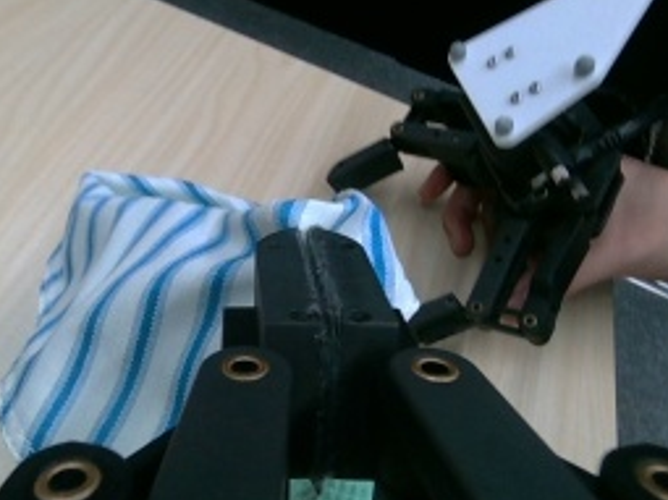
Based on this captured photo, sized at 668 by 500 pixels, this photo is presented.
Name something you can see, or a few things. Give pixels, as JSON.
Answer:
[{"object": "blue-and-white striped cloth", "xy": [145, 307]}]

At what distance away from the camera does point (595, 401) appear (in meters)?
0.31

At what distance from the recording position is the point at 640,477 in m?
0.06

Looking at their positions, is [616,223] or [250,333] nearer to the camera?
[250,333]

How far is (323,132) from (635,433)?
3.657 ft

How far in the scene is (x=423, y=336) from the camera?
26.0 centimetres

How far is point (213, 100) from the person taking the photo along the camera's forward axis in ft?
1.16

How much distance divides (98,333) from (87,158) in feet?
0.58

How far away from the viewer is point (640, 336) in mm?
1369

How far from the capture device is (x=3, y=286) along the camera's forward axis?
0.775 feet

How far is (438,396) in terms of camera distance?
6.9 centimetres

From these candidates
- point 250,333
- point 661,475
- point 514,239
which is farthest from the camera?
point 514,239

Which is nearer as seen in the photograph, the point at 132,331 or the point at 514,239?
the point at 132,331

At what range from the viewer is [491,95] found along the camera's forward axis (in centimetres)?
22.7

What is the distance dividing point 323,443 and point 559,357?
0.26 meters

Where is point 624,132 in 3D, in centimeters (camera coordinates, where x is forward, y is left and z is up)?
(23.7, -11.1, 4.6)

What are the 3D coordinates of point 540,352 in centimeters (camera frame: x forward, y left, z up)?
(31.5, -10.6, -5.3)
